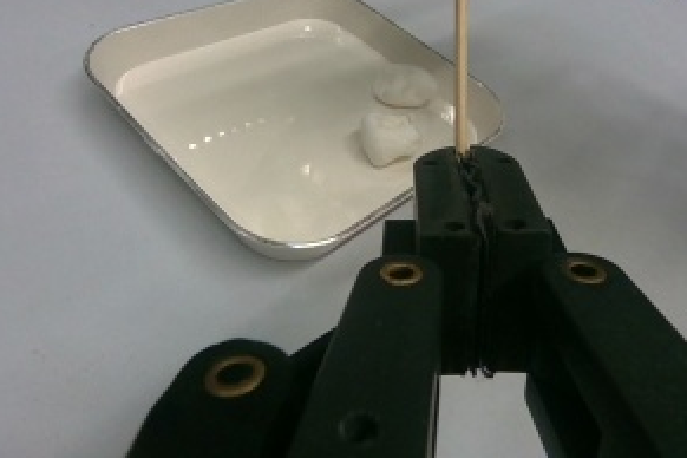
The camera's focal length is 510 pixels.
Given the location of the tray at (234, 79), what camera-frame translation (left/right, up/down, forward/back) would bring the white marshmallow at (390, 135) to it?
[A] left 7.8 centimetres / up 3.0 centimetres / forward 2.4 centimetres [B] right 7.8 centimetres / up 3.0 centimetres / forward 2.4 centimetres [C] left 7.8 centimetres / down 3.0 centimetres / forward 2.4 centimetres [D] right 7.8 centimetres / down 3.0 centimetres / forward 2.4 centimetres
[A] left 7.8 centimetres / up 3.0 centimetres / forward 2.4 centimetres
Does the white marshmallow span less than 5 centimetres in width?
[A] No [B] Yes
[B] Yes
